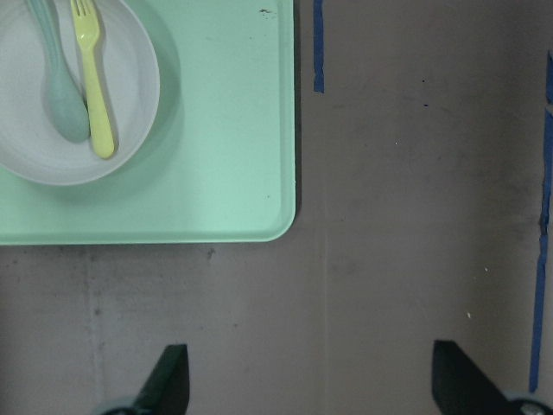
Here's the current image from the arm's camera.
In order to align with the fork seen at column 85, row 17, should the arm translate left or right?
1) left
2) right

1) left

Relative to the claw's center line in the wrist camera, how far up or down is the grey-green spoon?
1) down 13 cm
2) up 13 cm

2) up 13 cm

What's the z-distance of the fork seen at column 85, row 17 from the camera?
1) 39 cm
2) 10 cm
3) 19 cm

1) 39 cm

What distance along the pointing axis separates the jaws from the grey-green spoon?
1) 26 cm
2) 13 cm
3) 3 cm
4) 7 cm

1) 26 cm

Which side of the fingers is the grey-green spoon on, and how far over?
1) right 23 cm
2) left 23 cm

2) left 23 cm

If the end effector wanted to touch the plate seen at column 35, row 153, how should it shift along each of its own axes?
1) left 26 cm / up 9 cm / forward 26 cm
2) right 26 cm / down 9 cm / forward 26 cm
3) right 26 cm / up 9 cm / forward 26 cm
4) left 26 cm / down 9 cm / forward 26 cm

1) left 26 cm / up 9 cm / forward 26 cm

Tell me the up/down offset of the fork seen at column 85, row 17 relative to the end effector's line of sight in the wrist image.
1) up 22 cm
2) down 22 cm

1) up 22 cm

